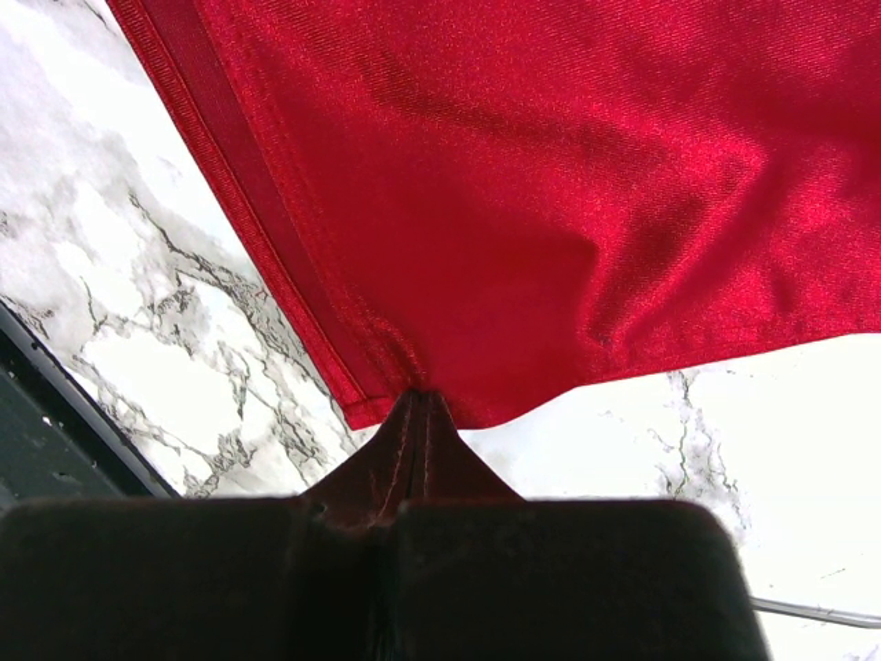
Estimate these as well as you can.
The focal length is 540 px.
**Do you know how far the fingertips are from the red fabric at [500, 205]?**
Approx. 57 millimeters.

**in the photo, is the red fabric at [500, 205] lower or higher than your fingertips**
Higher.

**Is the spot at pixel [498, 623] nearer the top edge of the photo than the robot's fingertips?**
No.

